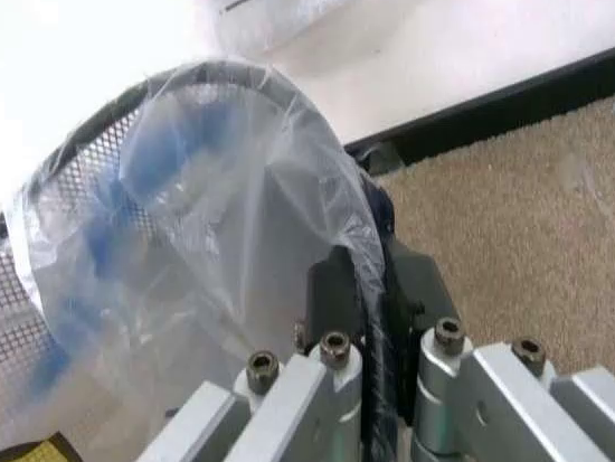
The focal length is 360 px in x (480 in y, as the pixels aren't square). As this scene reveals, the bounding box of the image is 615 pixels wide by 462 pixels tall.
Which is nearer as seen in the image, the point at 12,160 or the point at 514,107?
the point at 514,107

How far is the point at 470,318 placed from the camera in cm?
37.5

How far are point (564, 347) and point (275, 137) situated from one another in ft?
1.094

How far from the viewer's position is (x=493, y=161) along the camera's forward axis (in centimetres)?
45.0

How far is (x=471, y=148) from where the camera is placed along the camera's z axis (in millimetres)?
472

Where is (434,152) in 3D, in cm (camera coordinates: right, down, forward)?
(17.2, -7.9, 48.6)

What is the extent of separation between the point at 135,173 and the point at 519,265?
14.77 inches

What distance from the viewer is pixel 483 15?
15.17 inches

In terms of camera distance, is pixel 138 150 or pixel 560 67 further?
pixel 560 67

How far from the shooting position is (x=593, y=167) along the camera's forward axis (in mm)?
394

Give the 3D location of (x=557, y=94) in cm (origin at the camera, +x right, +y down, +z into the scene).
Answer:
(30.3, -12.4, 42.7)

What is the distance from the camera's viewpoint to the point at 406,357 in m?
0.095

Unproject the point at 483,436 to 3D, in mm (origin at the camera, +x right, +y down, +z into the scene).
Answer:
(38, 33, 75)

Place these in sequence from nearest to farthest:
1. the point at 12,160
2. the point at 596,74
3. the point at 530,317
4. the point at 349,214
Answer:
the point at 349,214 < the point at 530,317 < the point at 596,74 < the point at 12,160

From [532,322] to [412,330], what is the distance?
32.7 centimetres

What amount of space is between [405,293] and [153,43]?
411mm

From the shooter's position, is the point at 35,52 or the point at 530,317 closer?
the point at 530,317

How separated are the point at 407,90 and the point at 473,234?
15.2 cm

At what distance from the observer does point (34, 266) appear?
178 mm

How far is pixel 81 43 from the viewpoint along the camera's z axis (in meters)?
0.421

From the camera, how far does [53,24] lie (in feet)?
1.349

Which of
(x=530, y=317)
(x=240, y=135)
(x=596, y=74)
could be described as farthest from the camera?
(x=596, y=74)

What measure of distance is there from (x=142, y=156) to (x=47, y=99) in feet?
1.320
